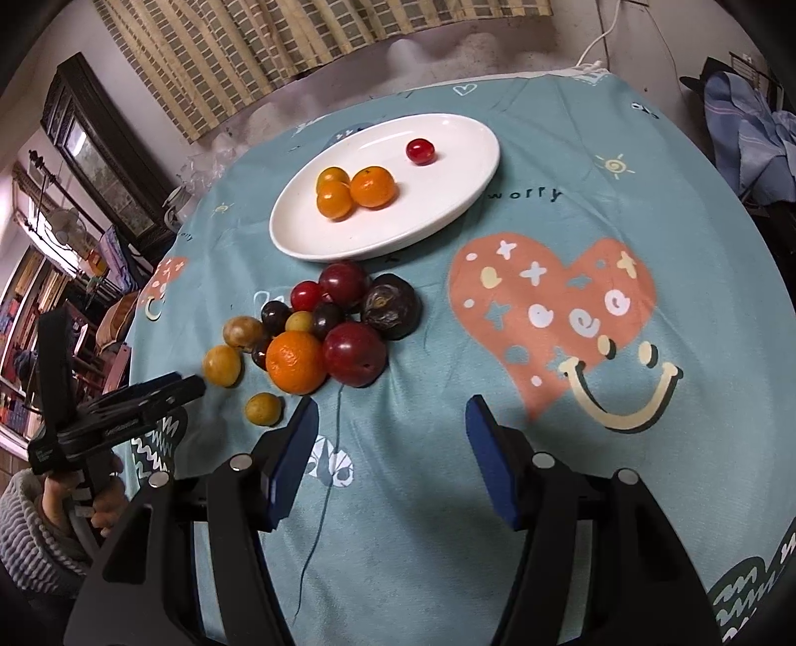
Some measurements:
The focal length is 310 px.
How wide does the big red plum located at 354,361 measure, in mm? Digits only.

42

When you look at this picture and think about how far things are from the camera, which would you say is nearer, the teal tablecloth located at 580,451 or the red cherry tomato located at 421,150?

teal tablecloth

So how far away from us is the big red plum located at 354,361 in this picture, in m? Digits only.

0.184

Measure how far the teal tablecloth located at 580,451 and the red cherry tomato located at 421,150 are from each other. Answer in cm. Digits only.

30.7

